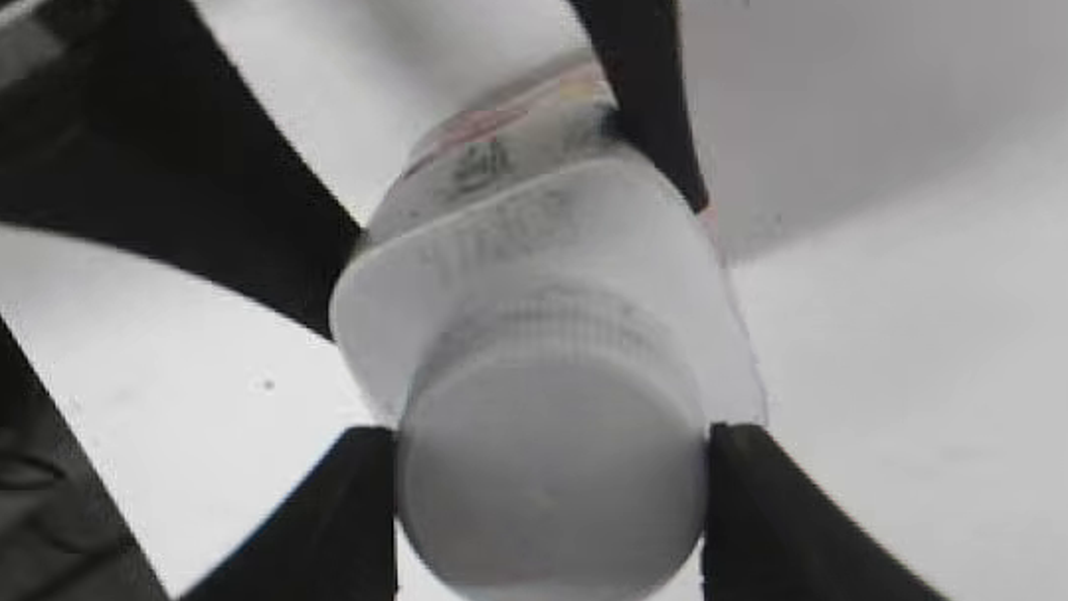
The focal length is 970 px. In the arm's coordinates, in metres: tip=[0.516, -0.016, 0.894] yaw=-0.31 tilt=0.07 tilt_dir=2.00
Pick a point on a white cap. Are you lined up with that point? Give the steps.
White cap: at (552, 455)
Going straight down, the gripper lands at: (554, 499)
Offset right in the image ≈ 0.000 m
Offset up in the image ≈ 0.012 m
Image right, in the arm's axes = (cos(yaw), sin(yaw)) = (cos(-0.31), sin(-0.31)) = (0.952, -0.305)
Image up, in the arm's axes = (-sin(yaw), cos(yaw)) = (0.305, 0.952)
Move = offset right × image right + offset up × image up = 0.000 × (0.952, -0.305) + 0.012 × (0.305, 0.952) = (0.004, 0.011) m
Goal = tip + move = (0.516, -0.016) + (0.004, 0.011) = (0.520, -0.005) m
Length of the move = √(0.004² + 0.011²) = 0.012 m
Lined up (within 0.02 m)? 0.012 < 0.02, so yes
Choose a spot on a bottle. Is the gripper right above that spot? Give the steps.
Bottle: at (534, 321)
Going straight down, the gripper lands at: (554, 499)
Offset right in the image ≈ -0.002 m
Offset up in the image ≈ 0.023 m
Image right, in the arm's axes = (cos(yaw), sin(yaw)) = (cos(-0.31), sin(-0.31)) = (0.952, -0.305)
Image up, in the arm's axes = (-sin(yaw), cos(yaw)) = (0.305, 0.952)
Move = offset right × image right + offset up × image up = -0.002 × (0.952, -0.305) + 0.023 × (0.305, 0.952) = (0.005, 0.023) m
Goal = tip + move = (0.516, -0.016) + (0.005, 0.023) = (0.521, 0.007) m
Length of the move = √(0.005² + 0.023²) = 0.024 m
Lined up (within 0.02 m)? 0.024 ≥ 0.02, so no
